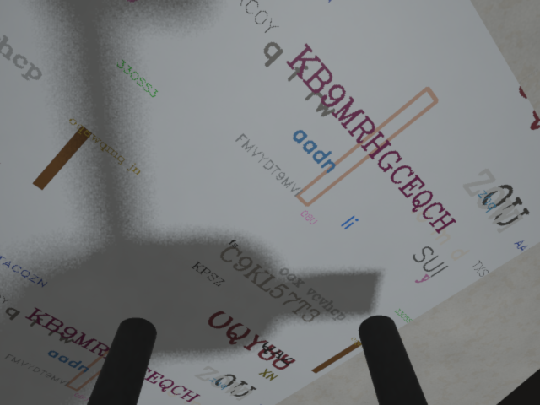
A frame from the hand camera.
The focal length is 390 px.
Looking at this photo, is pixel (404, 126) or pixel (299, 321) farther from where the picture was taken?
pixel (299, 321)
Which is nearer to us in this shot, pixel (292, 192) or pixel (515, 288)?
pixel (292, 192)
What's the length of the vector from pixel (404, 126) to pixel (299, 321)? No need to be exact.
0.09m
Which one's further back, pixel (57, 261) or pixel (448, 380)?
pixel (448, 380)
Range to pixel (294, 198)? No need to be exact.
0.14m
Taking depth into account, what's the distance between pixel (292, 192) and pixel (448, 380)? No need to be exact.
0.14m
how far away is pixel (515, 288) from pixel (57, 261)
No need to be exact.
0.18m
